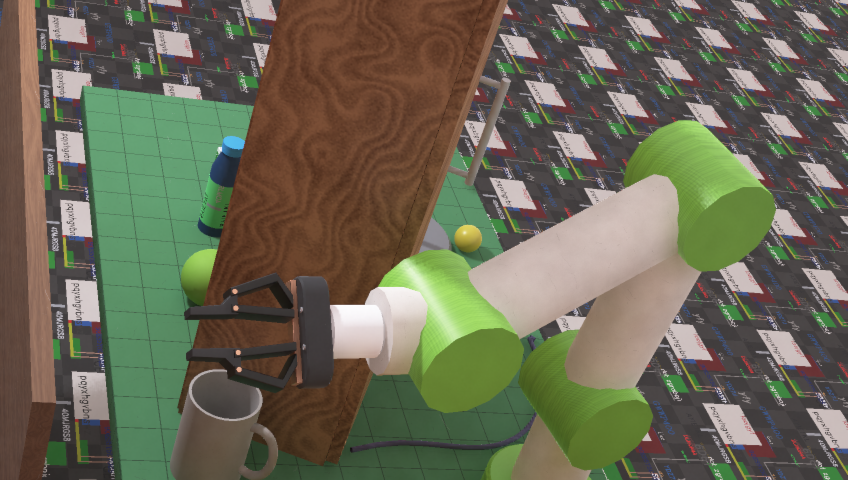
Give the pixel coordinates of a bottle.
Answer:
[220,187]

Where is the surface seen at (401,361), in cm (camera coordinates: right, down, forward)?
(-2.0, 11.0, 128.3)

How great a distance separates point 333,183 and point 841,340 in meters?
2.402

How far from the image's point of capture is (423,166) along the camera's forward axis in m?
1.378

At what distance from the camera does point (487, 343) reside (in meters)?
1.281

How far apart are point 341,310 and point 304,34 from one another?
10.43 inches

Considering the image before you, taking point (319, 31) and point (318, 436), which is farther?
point (318, 436)

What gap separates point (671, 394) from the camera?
3126 millimetres

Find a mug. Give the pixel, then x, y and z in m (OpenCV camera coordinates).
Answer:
(218,437), at (-0.214, 0.206, 1.473)

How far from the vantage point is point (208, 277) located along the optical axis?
5.676 feet

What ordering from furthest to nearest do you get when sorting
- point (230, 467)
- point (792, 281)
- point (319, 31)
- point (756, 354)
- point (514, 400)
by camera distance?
1. point (792, 281)
2. point (756, 354)
3. point (514, 400)
4. point (230, 467)
5. point (319, 31)

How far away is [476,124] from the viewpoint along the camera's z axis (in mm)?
3869

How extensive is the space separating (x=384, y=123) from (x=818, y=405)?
2.171 meters

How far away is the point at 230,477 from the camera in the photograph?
4.985 ft

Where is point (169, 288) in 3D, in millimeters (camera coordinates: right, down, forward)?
(-321, 61, 1782)

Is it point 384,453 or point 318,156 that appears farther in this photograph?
point 384,453

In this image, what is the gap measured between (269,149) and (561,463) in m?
0.480

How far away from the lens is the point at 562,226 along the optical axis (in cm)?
136.1

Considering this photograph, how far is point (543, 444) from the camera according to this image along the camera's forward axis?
1564 millimetres
